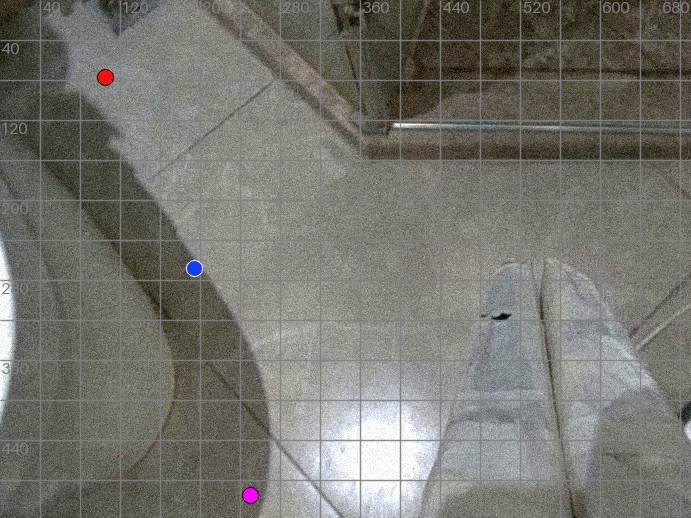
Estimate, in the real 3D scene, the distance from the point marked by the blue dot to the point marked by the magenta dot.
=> It comes to 306 mm.
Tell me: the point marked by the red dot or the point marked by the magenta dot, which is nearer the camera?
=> It looks like the point marked by the magenta dot is nearer.
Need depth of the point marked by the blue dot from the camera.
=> Depth: 959 mm.
